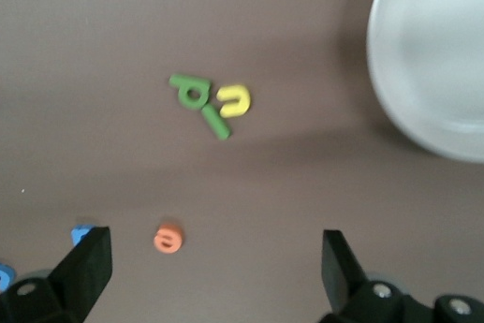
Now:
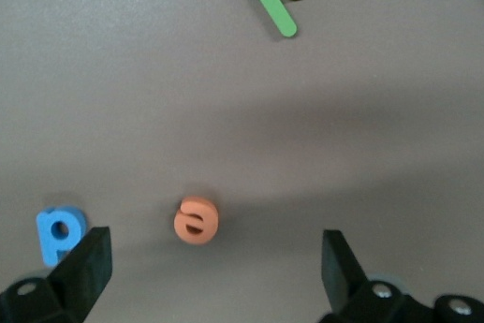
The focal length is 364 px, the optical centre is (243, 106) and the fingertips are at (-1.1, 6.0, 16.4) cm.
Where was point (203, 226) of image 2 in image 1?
[173, 242]
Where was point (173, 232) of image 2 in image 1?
[153, 246]
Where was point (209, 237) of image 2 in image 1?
[176, 249]
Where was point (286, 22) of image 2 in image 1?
[222, 129]
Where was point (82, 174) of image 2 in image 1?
[97, 208]
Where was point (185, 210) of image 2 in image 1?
[161, 232]
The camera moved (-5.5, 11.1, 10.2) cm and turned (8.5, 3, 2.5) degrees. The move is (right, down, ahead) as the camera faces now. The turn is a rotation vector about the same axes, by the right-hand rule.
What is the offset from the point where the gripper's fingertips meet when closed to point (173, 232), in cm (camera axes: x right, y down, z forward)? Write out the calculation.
Match in image 1: (153, 246)
Lens distortion: small
Without the rotation = (153, 246) rotated by (-8.5, -3, -2.5) degrees = (133, 320)
Disparity in y = 320 - 232 = 88 px
Pixels from centre = 320 - 106 = 214 px
Depth = (focal length * move down - pixels from centre * move ahead) / disparity = (364 * 11.1 - 214 * 10.2) / 88 = (4040.4 - 2182.8) / 88 = 1857.6 / 88 = 21.1 cm
Right of the camera = (x - centre x) * depth / focal length = (173 - 243) * 21.1 / 364 = -4.1 cm
Down from the camera = (y - centre y) * depth / focal length = (232 - 106) * 21.1 / 364 = 7.3 cm
Offset = (right, down, depth) - fingertips = (-4.1, 7.3, 21.1) - (-1.1, 6.0, 16.4) = (-3.0, 1.3, 4.7) cm
Would closing now pinch that exact spot? no
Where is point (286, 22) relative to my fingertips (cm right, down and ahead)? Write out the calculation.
Match in image 1: (222, 129)
Lens distortion: small
Without the rotation = (222, 129) rotated by (-8.5, -3, -2.5) degrees = (204, 186)
Disparity in y = 186 - 22 = 164 px
Pixels from centre = 186 - 106 = 80 px
Depth = (focal length * move down - pixels from centre * move ahead) / disparity = (364 * 11.1 - 80 * 10.2) / 164 = (4040.4 - 816) / 164 = 3224.4 / 164 = 19.7 cm
Right of the camera = (x - centre x) * depth / focal length = (286 - 243) * 19.7 / 364 = 2.3 cm
Down from the camera = (y - centre y) * depth / focal length = (22 - 106) * 19.7 / 364 = -4.5 cm
Offset = (right, down, depth) - fingertips = (2.3, -4.5, 19.7) - (-1.1, 6.0, 16.4) = (3.4, -10.5, 3.3) cm
Would closing now pinch that exact spot? no
